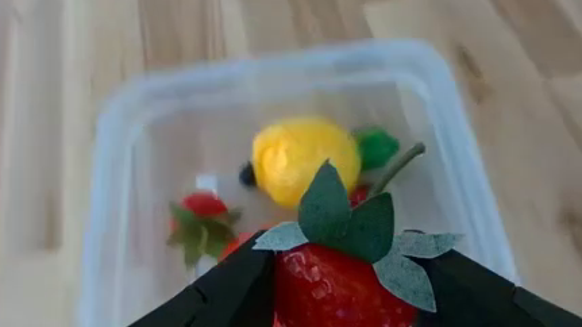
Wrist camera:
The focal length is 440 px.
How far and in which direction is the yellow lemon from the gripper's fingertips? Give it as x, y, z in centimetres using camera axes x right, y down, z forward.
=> (-1.1, -2.9, 10.3)
